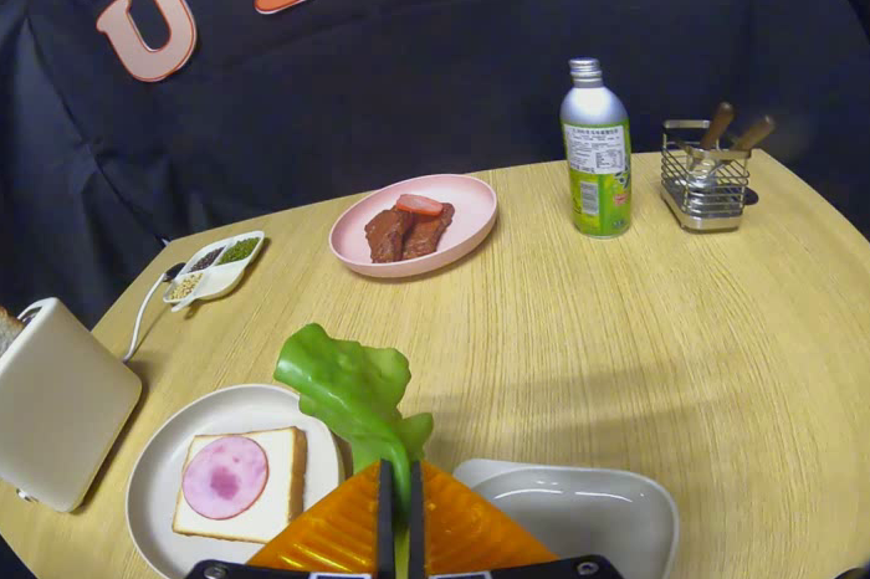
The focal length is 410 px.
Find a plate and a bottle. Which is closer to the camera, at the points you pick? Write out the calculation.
Plate: at (466, 191), depth ≈ 50.2 cm
Bottle: at (593, 113), depth ≈ 27.9 cm
Depths: 27.9 < 50.2
Closer to the camera: bottle
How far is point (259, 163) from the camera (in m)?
0.799
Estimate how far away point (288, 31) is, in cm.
53.5
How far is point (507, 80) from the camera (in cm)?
53.2
